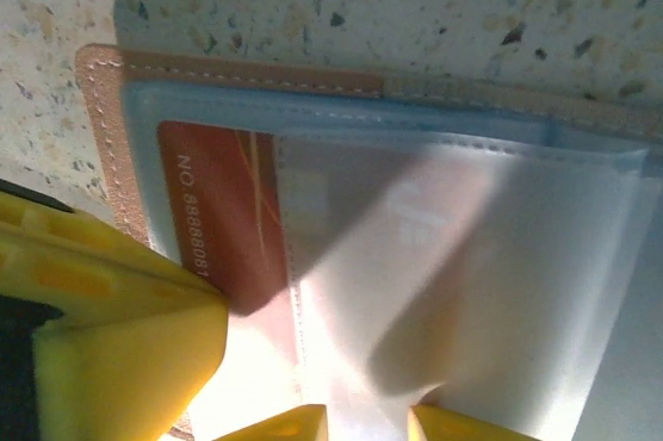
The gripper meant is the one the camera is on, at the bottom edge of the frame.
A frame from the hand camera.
gripper translation to the open tan card holder at pixel (253,85) ... left 2.0cm, up 6.3cm and forward 1.6cm
Wrist camera up/down from the gripper's centerline toward the red credit card at pixel (224,216) ... up
end effector to the red credit card at pixel (224,216) axial ... 1.1cm
